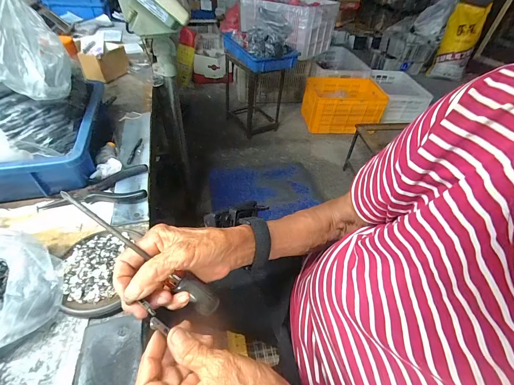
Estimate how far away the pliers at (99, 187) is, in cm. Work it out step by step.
Edge pixels: (37, 209), (147, 167)
True size across the line of sight ≈ 19.0 cm
Size in the image = √((147 − 37)² + (209 − 167)²) = 118 px
Focal length ≈ 260 px
Distance = focal length × true size ÷ size in the image = 260 × 19.0 ÷ 118 = 41.9 cm
